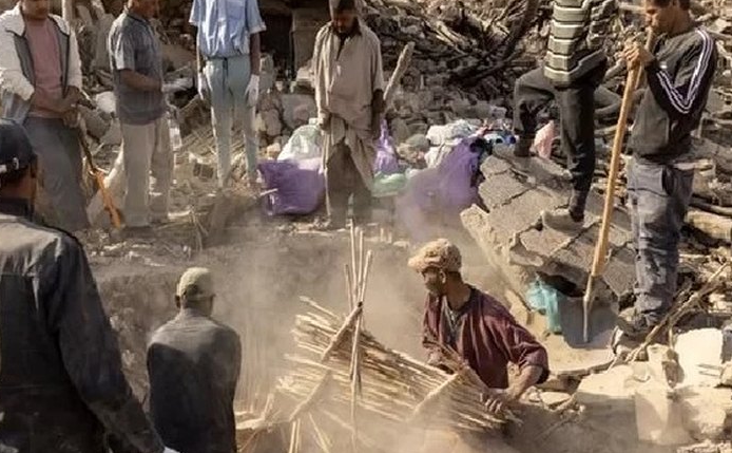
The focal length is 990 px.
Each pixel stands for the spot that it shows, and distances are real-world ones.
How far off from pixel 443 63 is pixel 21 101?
305 inches

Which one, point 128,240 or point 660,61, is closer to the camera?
point 660,61

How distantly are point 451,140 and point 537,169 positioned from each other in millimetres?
1475

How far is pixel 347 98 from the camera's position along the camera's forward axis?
7.43 meters

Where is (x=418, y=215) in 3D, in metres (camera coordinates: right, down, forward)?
(0.43, -0.09, 8.10)

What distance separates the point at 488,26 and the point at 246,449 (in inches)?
428

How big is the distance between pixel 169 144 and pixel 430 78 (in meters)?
5.80

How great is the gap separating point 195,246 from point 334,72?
5.67 feet

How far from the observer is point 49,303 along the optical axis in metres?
3.20

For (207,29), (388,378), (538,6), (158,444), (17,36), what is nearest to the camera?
(158,444)

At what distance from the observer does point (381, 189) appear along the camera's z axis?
8.17m

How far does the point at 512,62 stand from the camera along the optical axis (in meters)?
13.6

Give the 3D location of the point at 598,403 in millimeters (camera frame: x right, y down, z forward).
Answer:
(1215, 925, 5215)

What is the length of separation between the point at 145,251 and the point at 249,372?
1.81m

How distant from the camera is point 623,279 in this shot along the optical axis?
6532 millimetres

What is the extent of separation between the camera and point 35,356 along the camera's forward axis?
3297 millimetres

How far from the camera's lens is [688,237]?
7.83 metres

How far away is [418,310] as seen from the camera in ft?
24.9

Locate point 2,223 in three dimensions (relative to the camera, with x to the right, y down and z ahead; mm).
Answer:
(-1194, -10, 3260)

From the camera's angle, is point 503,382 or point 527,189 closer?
point 503,382

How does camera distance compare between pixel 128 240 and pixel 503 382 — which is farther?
pixel 128 240

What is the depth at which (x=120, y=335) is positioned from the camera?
7.11 meters

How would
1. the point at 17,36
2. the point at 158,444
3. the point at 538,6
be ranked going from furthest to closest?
1. the point at 538,6
2. the point at 17,36
3. the point at 158,444
